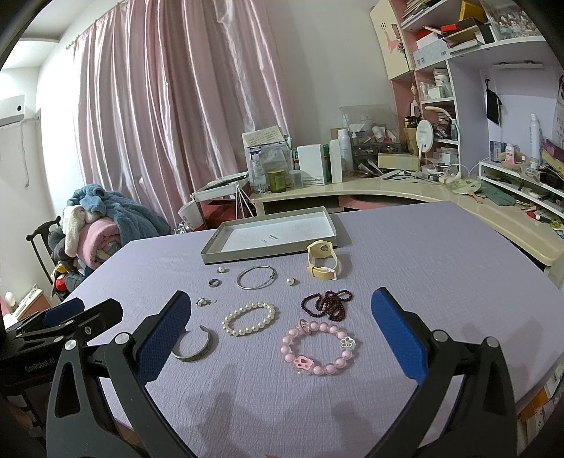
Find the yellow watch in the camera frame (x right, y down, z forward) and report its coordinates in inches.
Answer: (2.9, 1.4, 15.6)
